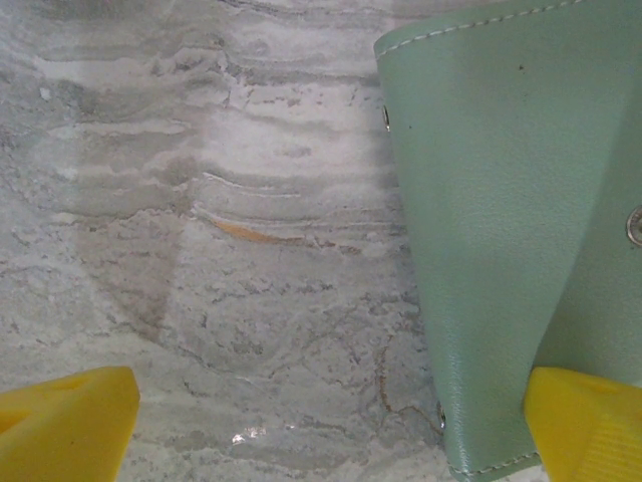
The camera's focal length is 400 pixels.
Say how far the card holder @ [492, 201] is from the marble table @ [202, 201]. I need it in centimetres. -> around 6.8 centimetres
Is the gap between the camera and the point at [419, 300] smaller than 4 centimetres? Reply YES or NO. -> NO
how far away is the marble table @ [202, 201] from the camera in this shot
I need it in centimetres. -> around 9.8 centimetres
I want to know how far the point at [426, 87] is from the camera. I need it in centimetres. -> around 7.9 centimetres
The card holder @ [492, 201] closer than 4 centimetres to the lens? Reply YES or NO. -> NO
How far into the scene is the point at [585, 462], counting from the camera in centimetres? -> around 7.3 centimetres
